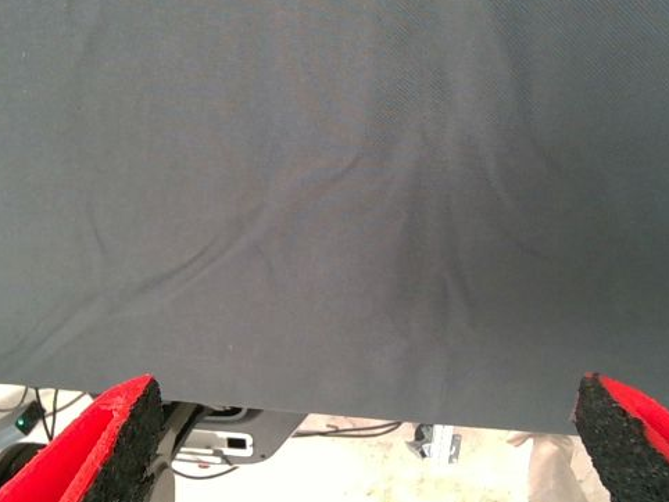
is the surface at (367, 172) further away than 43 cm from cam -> Nope.
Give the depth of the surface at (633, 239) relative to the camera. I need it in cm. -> 23.0 cm.
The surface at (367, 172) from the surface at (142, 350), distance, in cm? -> 14.5 cm.
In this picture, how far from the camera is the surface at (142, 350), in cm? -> 26.7 cm.
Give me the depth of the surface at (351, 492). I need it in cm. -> 165.4 cm.
